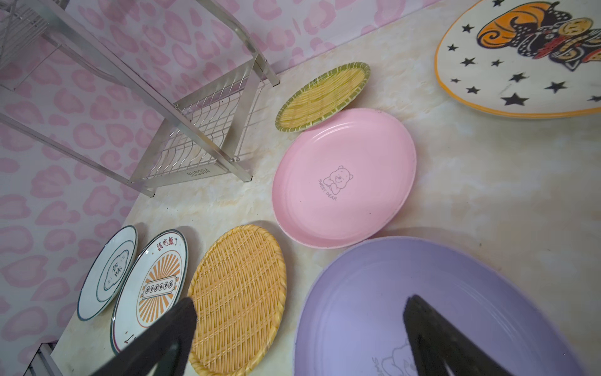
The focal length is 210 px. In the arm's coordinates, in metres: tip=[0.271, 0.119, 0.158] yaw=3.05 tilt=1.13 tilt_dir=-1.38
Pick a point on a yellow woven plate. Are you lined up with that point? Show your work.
Yellow woven plate: at (330, 91)
Going straight down, the gripper lands at: (379, 326)
Gap right in the picture: about -0.012 m
Gap up in the picture: about 0.343 m
Picture right, in the arm's axes = (cos(yaw), sin(yaw)) = (cos(3.05), sin(3.05)) = (-0.996, 0.091)
Picture up, in the arm's axes = (-sin(yaw), cos(yaw)) = (-0.091, -0.996)
Move = gap right * picture right + gap up * picture up = -0.012 * (-0.996, 0.091) + 0.343 * (-0.091, -0.996) = (-0.019, -0.343) m
New position = tip + move = (0.271, 0.119) + (-0.019, -0.343) = (0.252, -0.224) m
Length of the move = sqrt((-0.019)^2 + (-0.343)^2) = 0.344 m
Lined up (within 0.02 m)? 0.344 >= 0.02, so no
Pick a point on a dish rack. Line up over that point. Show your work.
Dish rack: at (201, 143)
Going straight down, the gripper lands at: (379, 326)
Gap right in the picture: about -0.200 m
Gap up in the picture: about 0.230 m
Picture right, in the arm's axes = (cos(yaw), sin(yaw)) = (cos(3.05), sin(3.05)) = (-0.996, 0.091)
Picture up, in the arm's axes = (-sin(yaw), cos(yaw)) = (-0.091, -0.996)
Move = gap right * picture right + gap up * picture up = -0.200 * (-0.996, 0.091) + 0.230 * (-0.091, -0.996) = (0.178, -0.247) m
New position = tip + move = (0.271, 0.119) + (0.178, -0.247) = (0.449, -0.128) m
Length of the move = sqrt(0.178^2 + (-0.247)^2) = 0.304 m
Lined up before moving (within 0.02 m)? 0.304 >= 0.02, so no
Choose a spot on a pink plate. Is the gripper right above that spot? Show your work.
Pink plate: at (345, 174)
Going straight down, the gripper lands at: (379, 326)
Gap right in the picture: about -0.010 m
Gap up in the picture: about 0.173 m
Picture right, in the arm's axes = (cos(yaw), sin(yaw)) = (cos(3.05), sin(3.05)) = (-0.996, 0.091)
Picture up, in the arm's axes = (-sin(yaw), cos(yaw)) = (-0.091, -0.996)
Move = gap right * picture right + gap up * picture up = -0.010 * (-0.996, 0.091) + 0.173 * (-0.091, -0.996) = (-0.006, -0.173) m
New position = tip + move = (0.271, 0.119) + (-0.006, -0.173) = (0.265, -0.054) m
Length of the move = sqrt((-0.006)^2 + (-0.173)^2) = 0.173 m
Lined up (within 0.02 m)? 0.173 >= 0.02, so no
